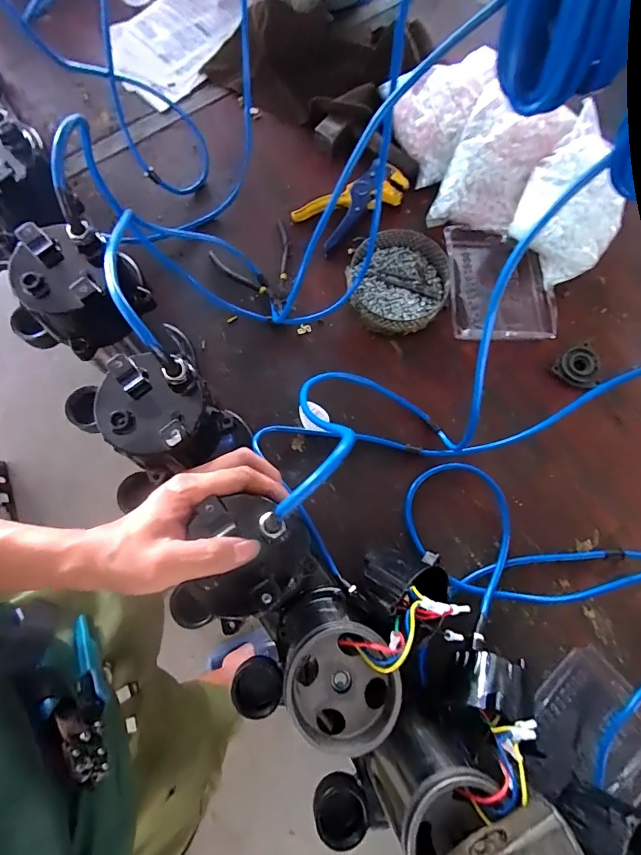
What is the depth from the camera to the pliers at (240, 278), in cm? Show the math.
Opposite edges: (279, 221), (279, 308)
Real span across the line of sight ≈ 12.5 cm
Span in the image = 308 - 221 = 87 px
Focal length ≈ 420 px
Distance from the camera = focal length * real span / span in the image = 420 * 12.5 / 87 = 60.3 cm
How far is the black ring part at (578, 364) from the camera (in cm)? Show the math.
Opposite edges: (551, 368), (599, 368)
Real span across the line of sight ≈ 6.7 cm
Span in the image = 599 - 551 = 48 px
Distance from the camera = focal length * real span / span in the image = 420 * 6.7 / 48 = 58.6 cm
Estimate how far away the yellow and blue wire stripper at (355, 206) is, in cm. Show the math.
Opposite edges: (323, 249), (409, 188)
Real span across the line of sight ≈ 15.7 cm
Span in the image = sqrt((409 - 323)^2 + (249 - 188)^2) = 105 px
Distance from the camera = focal length * real span / span in the image = 420 * 15.7 / 105 = 62.8 cm
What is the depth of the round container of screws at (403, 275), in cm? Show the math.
Opposite edges: (399, 229), (399, 335)
Real span across the line of sight ≈ 15.0 cm
Span in the image = 335 - 229 = 106 px
Distance from the camera = focal length * real span / span in the image = 420 * 15.0 / 106 = 59.4 cm
